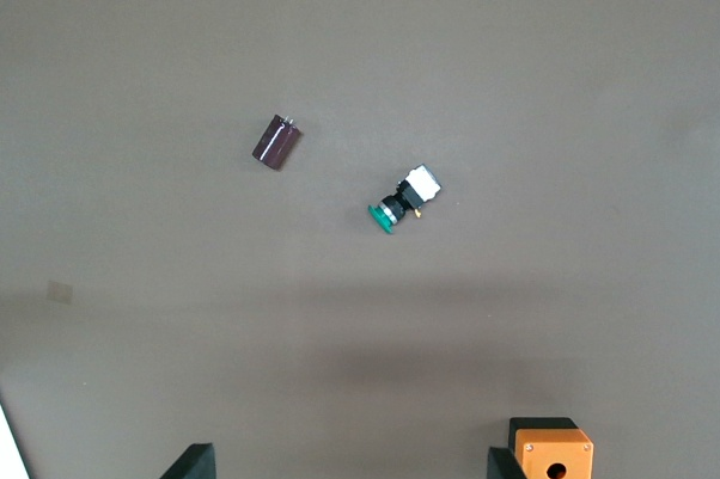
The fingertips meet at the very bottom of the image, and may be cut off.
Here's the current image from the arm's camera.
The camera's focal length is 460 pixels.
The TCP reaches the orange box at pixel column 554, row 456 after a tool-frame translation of 20.1 centimetres to the right, 16.7 centimetres down and 32.8 centimetres forward.
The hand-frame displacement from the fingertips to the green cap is 0.4 centimetres to the right, 10.3 centimetres up and 35.4 centimetres forward.
